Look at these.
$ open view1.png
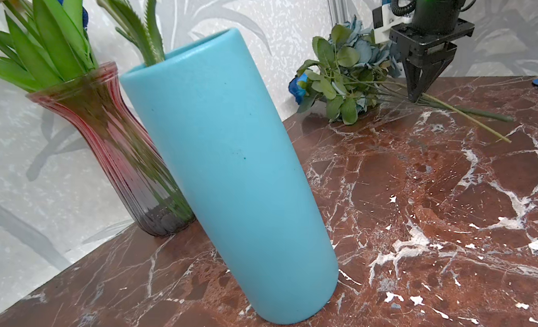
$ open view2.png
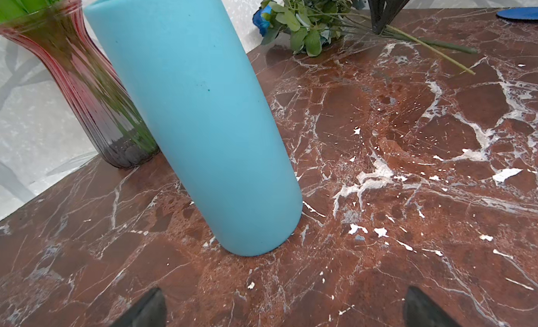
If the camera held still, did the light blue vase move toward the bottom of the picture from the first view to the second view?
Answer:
no
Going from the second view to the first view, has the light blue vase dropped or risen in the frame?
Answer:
dropped
